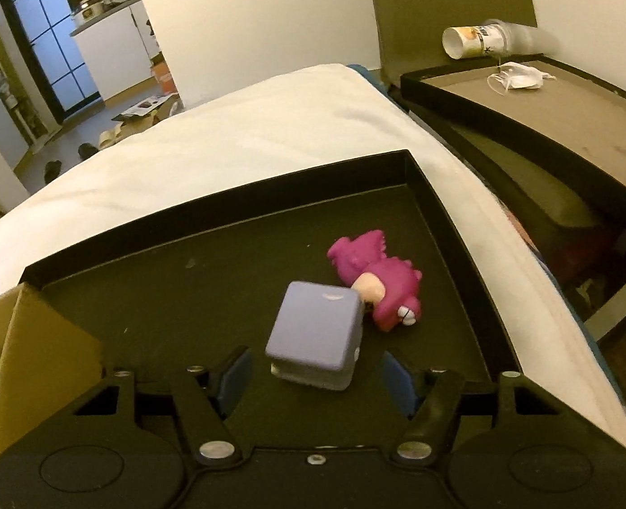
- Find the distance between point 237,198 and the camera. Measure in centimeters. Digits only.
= 26.3
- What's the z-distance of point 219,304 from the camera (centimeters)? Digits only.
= 22.8
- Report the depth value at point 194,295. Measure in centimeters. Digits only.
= 23.8
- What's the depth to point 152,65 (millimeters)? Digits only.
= 1636
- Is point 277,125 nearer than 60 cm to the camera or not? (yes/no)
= Yes
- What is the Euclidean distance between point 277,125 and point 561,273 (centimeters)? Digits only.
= 43.9
